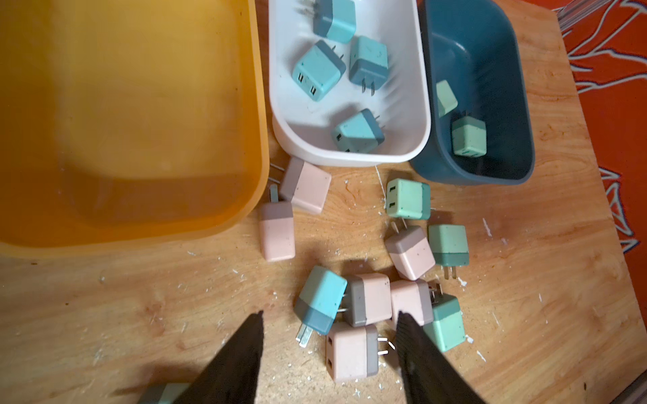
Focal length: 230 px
### am i right that point x=62, y=205 is further from camera than point x=576, y=389
True or false?
false

### I want to know how far point x=374, y=243 is from the camera. Report lengths in cm. Round it.
I'd say 26 centimetres.

### Checking: how far is point x=571, y=86 from my camera right now, in cm? Round it.
Somewhere near 49 centimetres.

### Say whether point x=497, y=261 is located less than 80 centimetres from the camera that shot this. True or false?
true

